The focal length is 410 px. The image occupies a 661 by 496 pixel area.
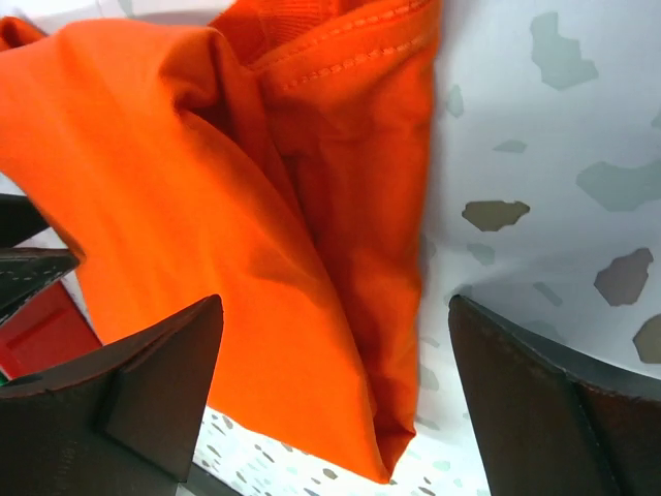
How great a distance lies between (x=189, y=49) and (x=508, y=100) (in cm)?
8.0

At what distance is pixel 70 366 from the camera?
3.28 inches

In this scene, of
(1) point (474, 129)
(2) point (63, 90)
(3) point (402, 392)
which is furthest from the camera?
(3) point (402, 392)

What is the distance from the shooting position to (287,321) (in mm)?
158

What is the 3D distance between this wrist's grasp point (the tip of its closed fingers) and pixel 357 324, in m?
0.01

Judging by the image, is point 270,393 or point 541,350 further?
point 270,393

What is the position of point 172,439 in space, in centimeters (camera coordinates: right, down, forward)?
(-4.3, 4.8, 10.4)

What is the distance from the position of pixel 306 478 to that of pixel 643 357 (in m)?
0.29

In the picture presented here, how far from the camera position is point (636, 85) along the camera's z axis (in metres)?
0.09

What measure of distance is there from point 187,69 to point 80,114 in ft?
0.29

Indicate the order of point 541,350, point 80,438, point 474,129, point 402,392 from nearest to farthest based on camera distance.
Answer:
point 80,438
point 541,350
point 474,129
point 402,392

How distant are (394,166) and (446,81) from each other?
0.088 ft

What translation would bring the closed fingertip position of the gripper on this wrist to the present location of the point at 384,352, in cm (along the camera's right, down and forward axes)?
(1.9, 2.1, 1.1)

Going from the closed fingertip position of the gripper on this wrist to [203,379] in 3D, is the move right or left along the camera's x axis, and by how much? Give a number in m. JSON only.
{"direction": "left", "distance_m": 0.041}

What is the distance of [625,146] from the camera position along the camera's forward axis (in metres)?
0.10

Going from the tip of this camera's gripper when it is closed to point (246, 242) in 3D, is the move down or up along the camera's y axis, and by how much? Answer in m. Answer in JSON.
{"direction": "up", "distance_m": 0.022}

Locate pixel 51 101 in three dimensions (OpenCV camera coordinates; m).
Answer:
(-0.113, -0.060, 0.157)

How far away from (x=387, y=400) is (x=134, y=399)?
0.405 ft

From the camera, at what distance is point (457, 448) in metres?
0.20

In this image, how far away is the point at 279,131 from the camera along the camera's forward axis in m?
0.12

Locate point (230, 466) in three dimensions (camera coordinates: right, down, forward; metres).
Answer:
(-0.115, 0.226, 0.429)

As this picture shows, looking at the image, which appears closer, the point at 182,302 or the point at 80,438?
the point at 80,438

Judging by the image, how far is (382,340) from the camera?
15.7 centimetres

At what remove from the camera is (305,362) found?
0.17m

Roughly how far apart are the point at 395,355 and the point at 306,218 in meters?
0.07

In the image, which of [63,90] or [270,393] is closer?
[63,90]

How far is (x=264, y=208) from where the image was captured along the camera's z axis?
0.12 metres
